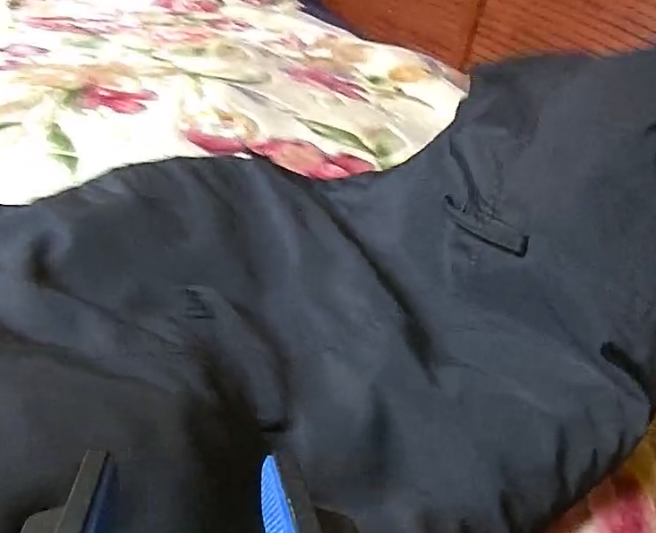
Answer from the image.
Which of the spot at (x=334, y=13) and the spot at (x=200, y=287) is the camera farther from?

The spot at (x=334, y=13)

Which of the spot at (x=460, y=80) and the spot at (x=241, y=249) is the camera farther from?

The spot at (x=460, y=80)

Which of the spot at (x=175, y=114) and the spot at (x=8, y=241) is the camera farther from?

The spot at (x=175, y=114)

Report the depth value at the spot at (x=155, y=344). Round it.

9 inches

